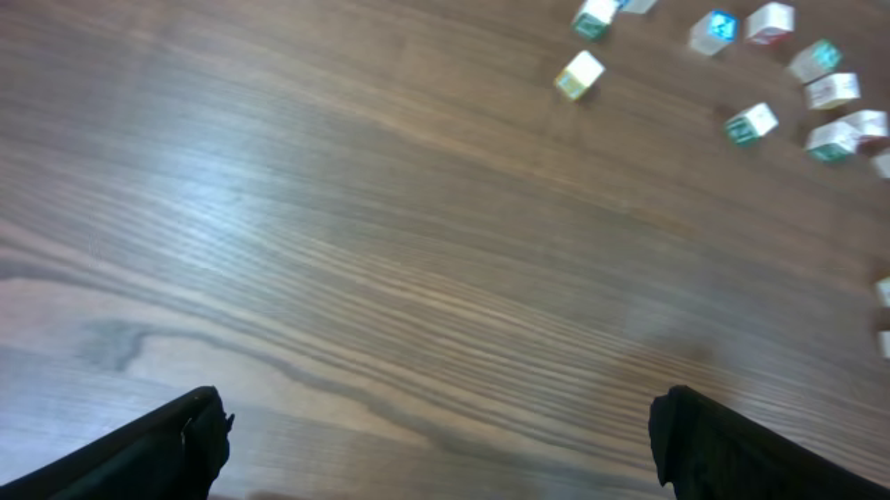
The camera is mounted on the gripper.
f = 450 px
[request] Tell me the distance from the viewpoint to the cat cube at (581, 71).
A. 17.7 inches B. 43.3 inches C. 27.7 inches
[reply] A.
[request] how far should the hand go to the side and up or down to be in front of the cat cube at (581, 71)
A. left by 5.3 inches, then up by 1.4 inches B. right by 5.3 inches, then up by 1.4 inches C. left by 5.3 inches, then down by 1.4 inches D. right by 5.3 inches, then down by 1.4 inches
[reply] B.
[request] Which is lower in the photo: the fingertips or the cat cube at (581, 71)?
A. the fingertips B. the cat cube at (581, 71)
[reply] A.
